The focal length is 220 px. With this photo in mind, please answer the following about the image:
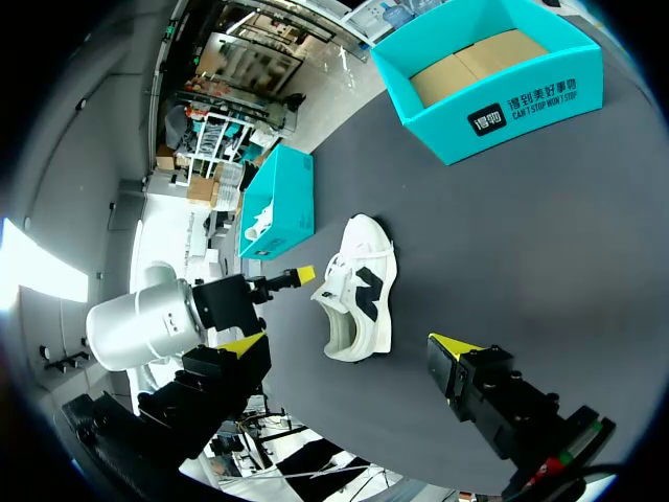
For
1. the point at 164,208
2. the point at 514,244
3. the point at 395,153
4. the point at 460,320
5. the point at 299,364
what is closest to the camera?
the point at 514,244

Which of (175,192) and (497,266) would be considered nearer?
(497,266)

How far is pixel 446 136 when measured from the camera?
0.880 ft

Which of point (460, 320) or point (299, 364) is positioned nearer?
point (460, 320)

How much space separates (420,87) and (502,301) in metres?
0.483

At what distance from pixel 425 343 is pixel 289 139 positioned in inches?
135.41

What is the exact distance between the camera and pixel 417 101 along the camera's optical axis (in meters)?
0.346

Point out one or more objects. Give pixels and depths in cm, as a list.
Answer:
- shoe (362,288): 38.9 cm

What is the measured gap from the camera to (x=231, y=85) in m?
2.234

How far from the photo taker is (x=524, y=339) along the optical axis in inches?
8.83

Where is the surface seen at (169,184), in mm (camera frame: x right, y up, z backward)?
(-4048, 1648, -3528)

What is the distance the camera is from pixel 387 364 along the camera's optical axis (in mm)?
404

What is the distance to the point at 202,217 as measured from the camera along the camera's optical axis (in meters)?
3.911

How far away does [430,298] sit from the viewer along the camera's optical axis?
35.5 cm

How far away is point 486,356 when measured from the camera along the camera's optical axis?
6.4 cm

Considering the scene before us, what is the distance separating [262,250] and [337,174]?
386 mm

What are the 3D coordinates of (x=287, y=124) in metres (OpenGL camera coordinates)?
(-0.915, 1.987, -2.773)

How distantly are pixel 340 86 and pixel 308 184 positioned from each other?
7.794 ft
